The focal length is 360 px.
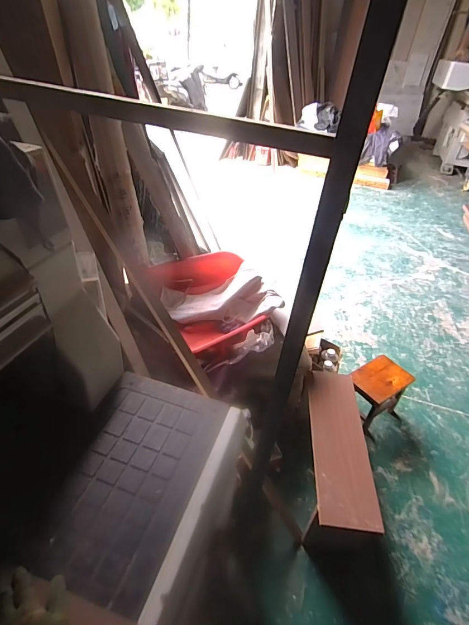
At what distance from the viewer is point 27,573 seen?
23.73 inches

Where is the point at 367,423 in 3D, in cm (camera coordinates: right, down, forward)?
(70.0, 58.6, 191.9)

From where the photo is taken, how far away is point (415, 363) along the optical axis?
2453 millimetres

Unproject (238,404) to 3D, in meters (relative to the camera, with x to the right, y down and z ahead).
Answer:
(0.017, 0.372, 1.469)

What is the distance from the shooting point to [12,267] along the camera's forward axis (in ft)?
2.086

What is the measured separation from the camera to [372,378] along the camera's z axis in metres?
1.873

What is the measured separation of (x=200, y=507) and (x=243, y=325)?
951mm

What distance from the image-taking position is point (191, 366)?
46.55 inches

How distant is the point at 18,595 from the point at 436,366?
253.6cm

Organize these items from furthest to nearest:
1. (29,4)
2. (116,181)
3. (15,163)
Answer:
(116,181) > (29,4) > (15,163)

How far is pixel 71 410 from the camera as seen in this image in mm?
846

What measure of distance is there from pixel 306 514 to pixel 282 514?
12.1 centimetres

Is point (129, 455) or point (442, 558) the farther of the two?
point (442, 558)

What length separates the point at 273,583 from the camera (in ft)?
4.422

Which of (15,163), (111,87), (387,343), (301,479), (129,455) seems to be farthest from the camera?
(387,343)

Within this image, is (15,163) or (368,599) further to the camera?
(368,599)

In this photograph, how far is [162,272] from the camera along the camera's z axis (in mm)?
1582

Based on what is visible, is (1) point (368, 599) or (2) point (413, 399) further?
(2) point (413, 399)

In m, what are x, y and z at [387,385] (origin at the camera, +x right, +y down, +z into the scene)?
(0.777, 0.372, 1.849)

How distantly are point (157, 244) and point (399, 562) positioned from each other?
1.970 m

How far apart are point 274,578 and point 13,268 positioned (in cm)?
139.6

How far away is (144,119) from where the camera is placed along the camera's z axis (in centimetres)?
58.7

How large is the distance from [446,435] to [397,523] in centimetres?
65.0
